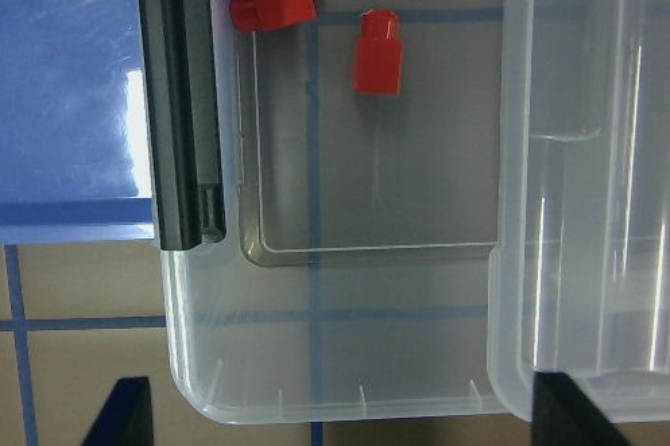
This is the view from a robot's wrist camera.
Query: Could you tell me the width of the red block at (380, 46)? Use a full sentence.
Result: A grasp on the red block at (380, 46) requires a jaw opening of about 3.1 cm.
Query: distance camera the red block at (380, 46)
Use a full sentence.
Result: Along the camera's viewing axis, the red block at (380, 46) is 42.8 cm out.
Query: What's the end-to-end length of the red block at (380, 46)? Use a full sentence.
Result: The actual length of the red block at (380, 46) is close to 5.9 cm.
